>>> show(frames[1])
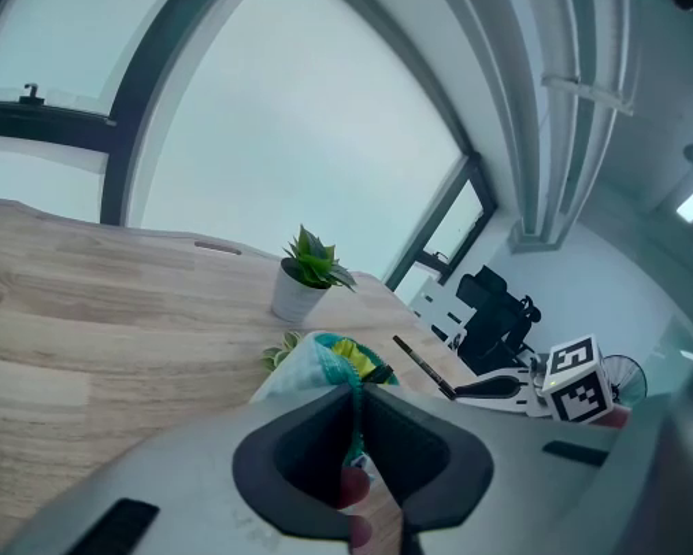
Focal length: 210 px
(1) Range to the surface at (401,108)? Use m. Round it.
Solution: 0.9 metres.
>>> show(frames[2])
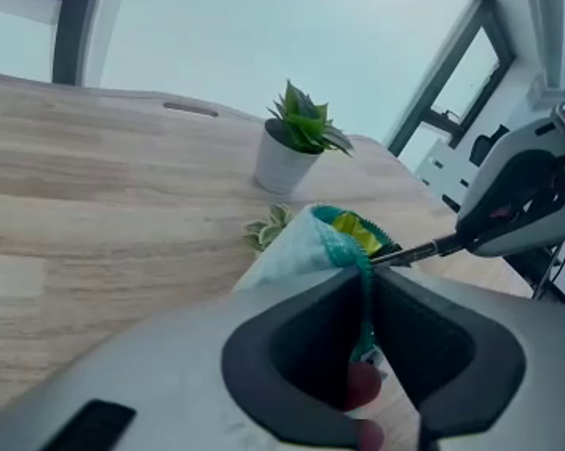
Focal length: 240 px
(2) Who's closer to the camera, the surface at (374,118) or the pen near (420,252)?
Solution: The pen near (420,252).
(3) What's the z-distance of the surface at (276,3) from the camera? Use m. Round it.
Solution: 0.6 metres.
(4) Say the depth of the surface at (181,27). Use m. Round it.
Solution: 0.6 metres.
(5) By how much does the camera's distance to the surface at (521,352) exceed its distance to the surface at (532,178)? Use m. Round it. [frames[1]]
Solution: 0.8 metres.
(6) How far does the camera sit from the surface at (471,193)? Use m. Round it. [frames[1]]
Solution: 1.6 metres.
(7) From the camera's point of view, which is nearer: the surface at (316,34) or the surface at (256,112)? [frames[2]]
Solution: The surface at (316,34).
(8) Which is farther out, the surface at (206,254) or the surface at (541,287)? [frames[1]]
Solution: The surface at (541,287).
